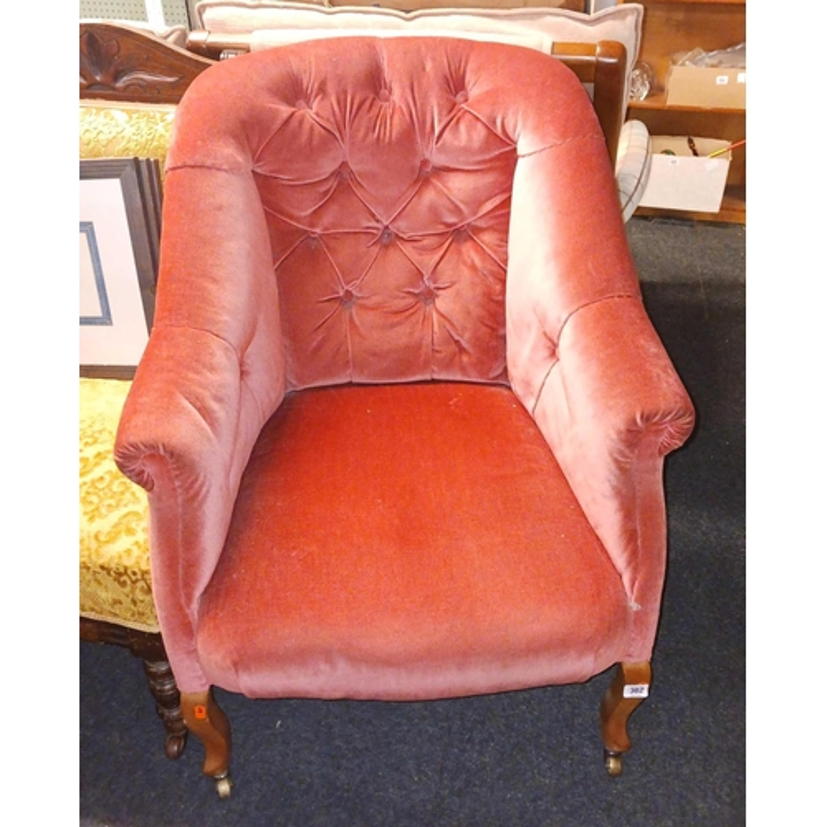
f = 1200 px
Tell me how wide the chair seat cushion seen at x=407, y=554 is.
approx. 1.6 feet
What depth would a depth sensor at the camera report for the cardboard box seen at x=687, y=174?
approx. 10.5 feet
Determine the length of the chair's right arm seen at x=596, y=364.
approx. 2.3 feet
What depth would a depth sensor at the camera report for the chair's right arm seen at x=596, y=364?
approx. 5.2 feet
